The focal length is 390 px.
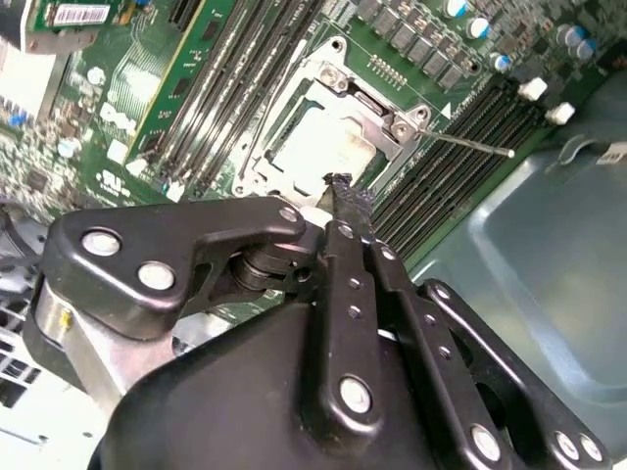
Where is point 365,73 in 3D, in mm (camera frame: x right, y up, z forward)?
(27, 80, 194)

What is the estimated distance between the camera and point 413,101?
0.200 meters

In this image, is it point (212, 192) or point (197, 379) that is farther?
point (212, 192)

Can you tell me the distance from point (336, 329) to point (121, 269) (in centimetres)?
4.0

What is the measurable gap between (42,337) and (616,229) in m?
0.190

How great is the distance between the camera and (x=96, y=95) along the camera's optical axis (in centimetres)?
20.3

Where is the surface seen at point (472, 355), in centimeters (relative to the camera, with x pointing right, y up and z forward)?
(4.3, -3.3, 10.3)

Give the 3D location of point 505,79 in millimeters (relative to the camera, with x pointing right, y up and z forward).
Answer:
(91, 72, 181)

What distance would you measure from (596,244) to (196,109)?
0.633 ft

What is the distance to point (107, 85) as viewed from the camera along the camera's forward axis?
20.1 cm

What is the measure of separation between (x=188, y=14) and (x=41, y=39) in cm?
6.5

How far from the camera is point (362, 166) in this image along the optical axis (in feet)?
0.692

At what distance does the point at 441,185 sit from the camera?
0.222m

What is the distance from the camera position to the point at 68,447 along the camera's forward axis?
22.3 centimetres

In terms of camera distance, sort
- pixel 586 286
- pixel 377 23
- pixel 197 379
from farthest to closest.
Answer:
pixel 377 23, pixel 586 286, pixel 197 379

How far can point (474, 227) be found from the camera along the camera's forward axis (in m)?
0.225

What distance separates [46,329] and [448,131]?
0.194 meters

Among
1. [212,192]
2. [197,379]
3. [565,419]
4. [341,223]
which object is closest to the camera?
[197,379]

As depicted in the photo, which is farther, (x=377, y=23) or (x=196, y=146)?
(x=196, y=146)

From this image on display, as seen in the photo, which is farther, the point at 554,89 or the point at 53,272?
the point at 554,89

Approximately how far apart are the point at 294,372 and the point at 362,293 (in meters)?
0.028

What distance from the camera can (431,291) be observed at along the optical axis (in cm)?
11.7

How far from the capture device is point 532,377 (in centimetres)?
9.7
